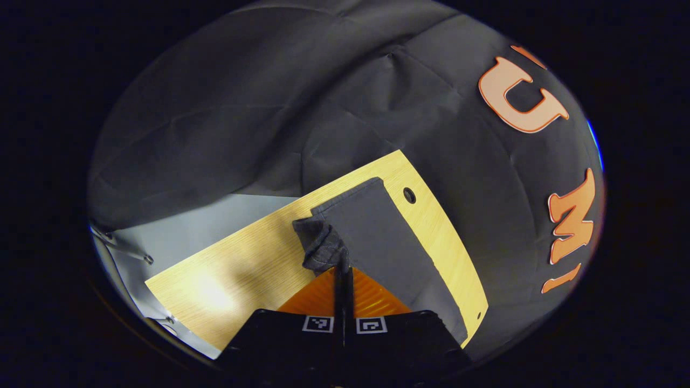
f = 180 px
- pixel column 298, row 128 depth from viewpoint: 65.5 cm
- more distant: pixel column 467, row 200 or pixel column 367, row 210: pixel column 467, row 200
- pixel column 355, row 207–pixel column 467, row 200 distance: 42.9 cm
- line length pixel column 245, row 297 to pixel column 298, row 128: 68.8 cm
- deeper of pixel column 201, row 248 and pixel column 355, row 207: pixel column 201, row 248
